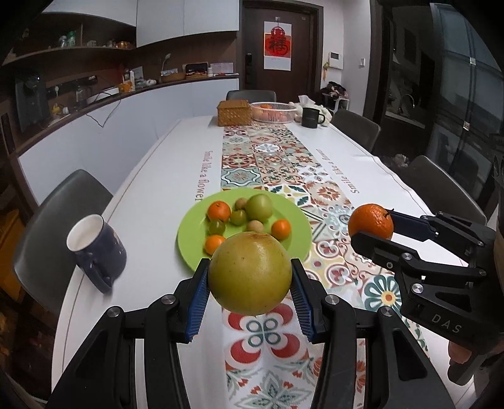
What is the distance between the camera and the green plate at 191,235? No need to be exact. Approximately 31 centimetres
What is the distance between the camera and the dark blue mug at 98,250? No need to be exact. Approximately 21 centimetres
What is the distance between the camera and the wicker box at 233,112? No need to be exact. Approximately 81 centimetres
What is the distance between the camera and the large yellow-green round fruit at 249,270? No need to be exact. Approximately 9 centimetres
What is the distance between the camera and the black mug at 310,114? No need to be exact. Approximately 82 centimetres
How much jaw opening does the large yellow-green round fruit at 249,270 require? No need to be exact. Approximately 4 centimetres
